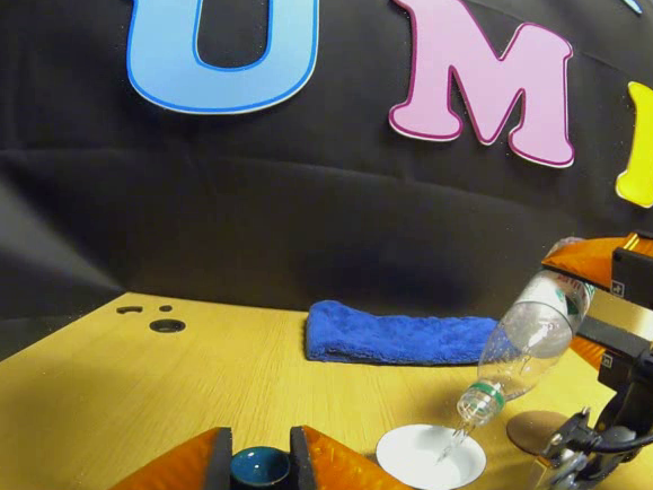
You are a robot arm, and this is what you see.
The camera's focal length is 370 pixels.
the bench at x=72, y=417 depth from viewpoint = 21.8cm
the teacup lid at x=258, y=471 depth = 10.4cm
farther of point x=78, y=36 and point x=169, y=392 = Point x=78, y=36
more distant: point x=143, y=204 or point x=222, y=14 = Point x=143, y=204
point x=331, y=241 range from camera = 53.5cm
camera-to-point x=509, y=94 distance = 45.3cm
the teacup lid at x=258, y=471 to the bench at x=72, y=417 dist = 23.8cm
